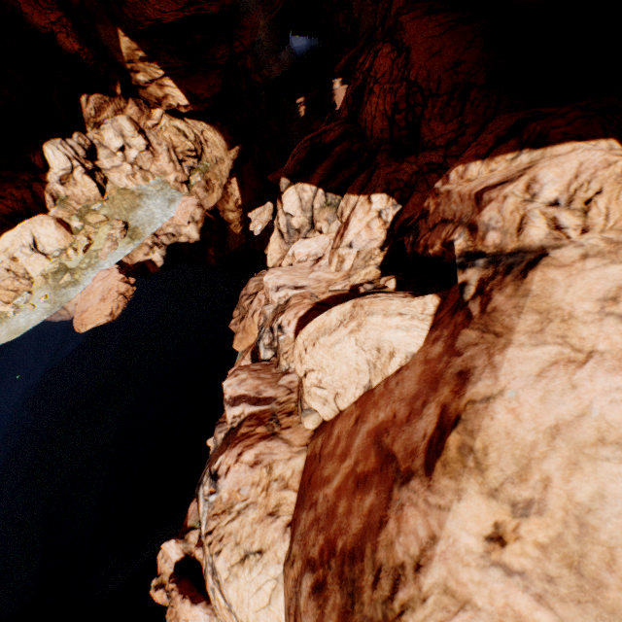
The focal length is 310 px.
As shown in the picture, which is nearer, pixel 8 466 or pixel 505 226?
pixel 505 226

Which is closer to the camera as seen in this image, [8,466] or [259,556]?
[259,556]

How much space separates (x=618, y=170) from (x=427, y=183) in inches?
202

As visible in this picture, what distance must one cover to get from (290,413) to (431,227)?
5142 millimetres

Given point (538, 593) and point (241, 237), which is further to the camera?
point (241, 237)

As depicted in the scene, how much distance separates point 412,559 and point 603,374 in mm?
2521

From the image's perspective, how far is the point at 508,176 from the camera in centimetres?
527

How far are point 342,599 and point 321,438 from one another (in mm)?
2594

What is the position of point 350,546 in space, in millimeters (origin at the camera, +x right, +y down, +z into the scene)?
(435, 2605, 3438)

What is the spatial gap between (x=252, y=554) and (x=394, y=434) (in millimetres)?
2931

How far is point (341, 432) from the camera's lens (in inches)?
203

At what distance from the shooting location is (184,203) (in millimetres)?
25109

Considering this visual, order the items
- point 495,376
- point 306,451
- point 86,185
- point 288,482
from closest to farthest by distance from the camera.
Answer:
1. point 495,376
2. point 288,482
3. point 306,451
4. point 86,185

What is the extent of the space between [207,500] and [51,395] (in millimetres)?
15246

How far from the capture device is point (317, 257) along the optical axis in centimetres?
1211

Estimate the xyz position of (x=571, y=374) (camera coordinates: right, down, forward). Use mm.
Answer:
(2588, 631, 3084)

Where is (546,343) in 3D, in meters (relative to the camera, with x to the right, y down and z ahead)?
(2.54, 0.35, 3.35)

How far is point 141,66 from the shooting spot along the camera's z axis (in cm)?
2400

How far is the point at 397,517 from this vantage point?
10.5ft

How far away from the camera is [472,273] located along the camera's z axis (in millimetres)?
4738

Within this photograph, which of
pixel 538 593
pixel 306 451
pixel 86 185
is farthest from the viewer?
pixel 86 185

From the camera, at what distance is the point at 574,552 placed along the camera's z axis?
249cm

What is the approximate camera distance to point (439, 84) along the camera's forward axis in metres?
9.63
